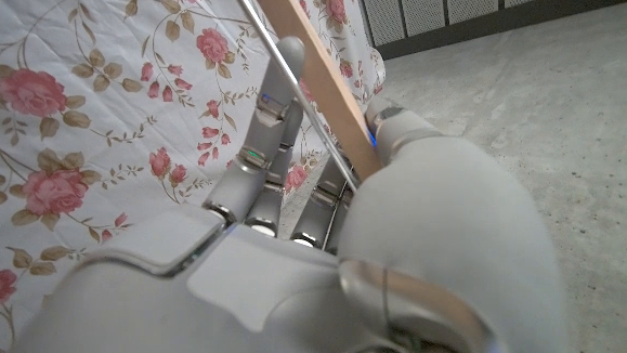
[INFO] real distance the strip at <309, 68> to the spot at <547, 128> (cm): 66
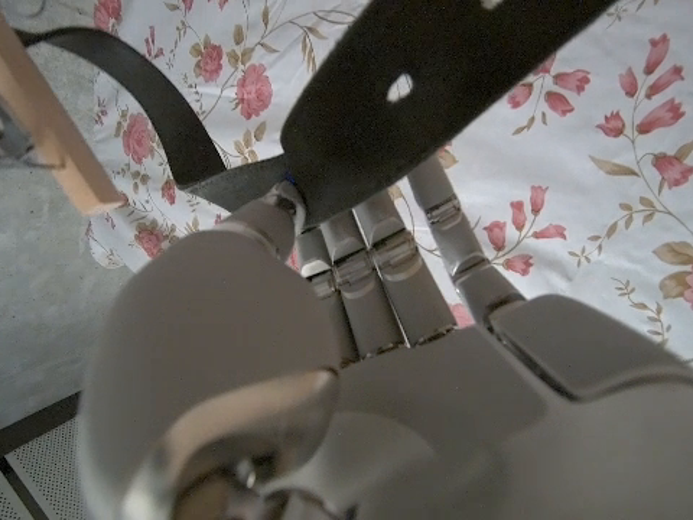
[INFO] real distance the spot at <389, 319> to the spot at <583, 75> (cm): 29
